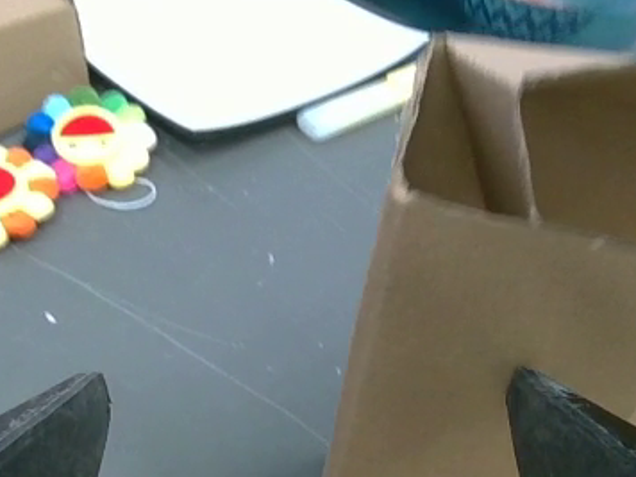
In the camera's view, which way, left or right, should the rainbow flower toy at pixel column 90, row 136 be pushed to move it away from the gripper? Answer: Left
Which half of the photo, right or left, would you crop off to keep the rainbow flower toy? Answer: Right
